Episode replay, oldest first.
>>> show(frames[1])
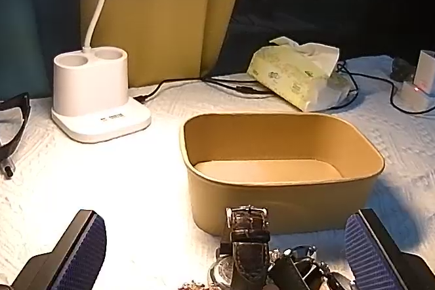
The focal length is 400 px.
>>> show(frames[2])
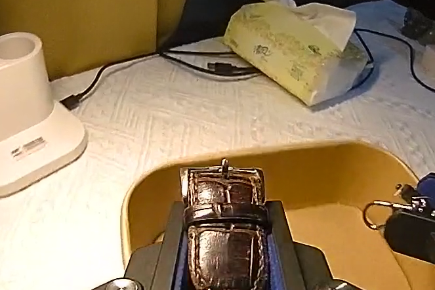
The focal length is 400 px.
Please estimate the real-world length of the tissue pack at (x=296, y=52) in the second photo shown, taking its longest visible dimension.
That's around 13.4 centimetres.
